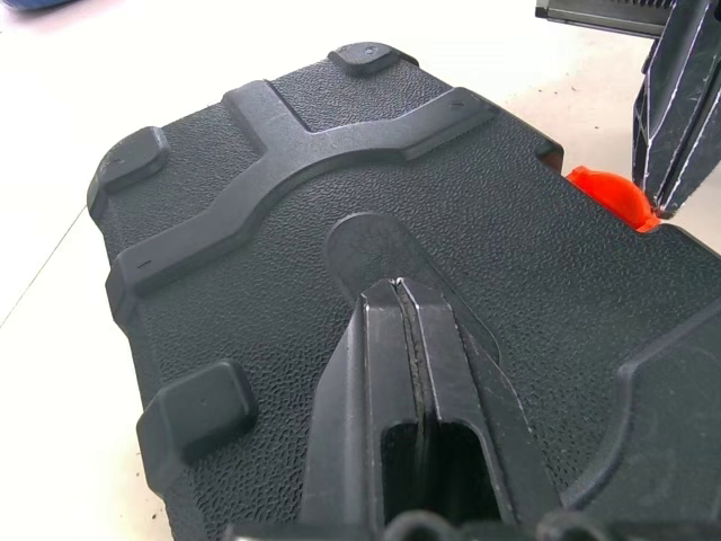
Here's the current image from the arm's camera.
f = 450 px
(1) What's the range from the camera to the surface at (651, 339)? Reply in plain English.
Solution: Roughly 9.8 cm from the viewpoint.
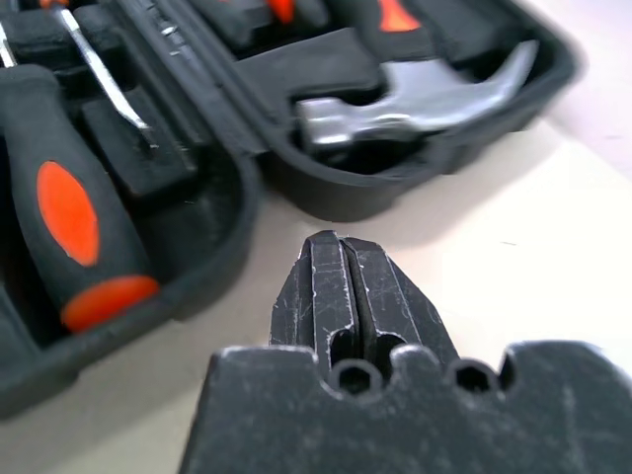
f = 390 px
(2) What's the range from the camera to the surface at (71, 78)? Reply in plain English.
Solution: Roughly 14.1 cm from the viewpoint.
